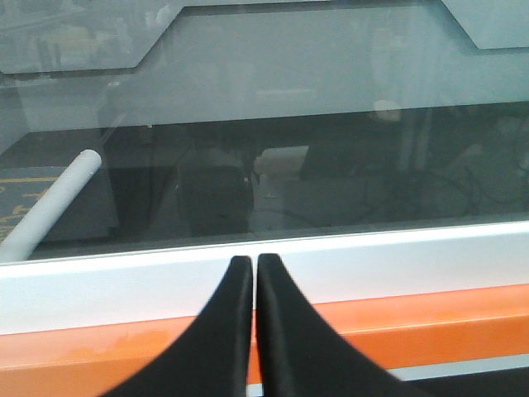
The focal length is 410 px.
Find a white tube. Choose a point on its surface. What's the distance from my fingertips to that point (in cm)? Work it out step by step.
Where the fingertips would meet: pixel (255, 282), depth ≈ 12.0 cm
White tube: pixel (58, 203), depth ≈ 53.5 cm
Forward = object depth − fingertip depth = 53.5 − 12.0 = 41.5 cm
Right of the fingertips ≈ -25.5 cm
Down from the fingertips ≈ 0.0 cm
Total distance = √(forward² + right² + down²) = √(41.5² + (-25.5)² + 0.0²) = 48.7 cm
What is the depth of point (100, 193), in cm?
62.2
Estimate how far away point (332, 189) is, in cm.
60.4
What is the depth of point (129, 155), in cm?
75.9
